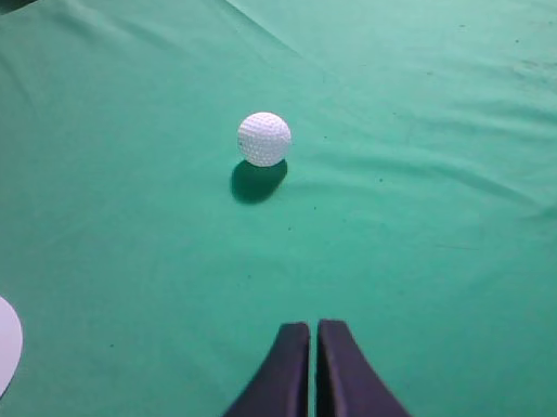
Horizontally in the photo, is the path from the green cloth at (458, 212) to the golf ball to the right or to the left?
=> Left
width of the golf ball less than 20 millimeters? (yes/no)
=> No
which way does the green cloth at (458, 212) move in the image to get to the golf ball, up or down?
=> Up
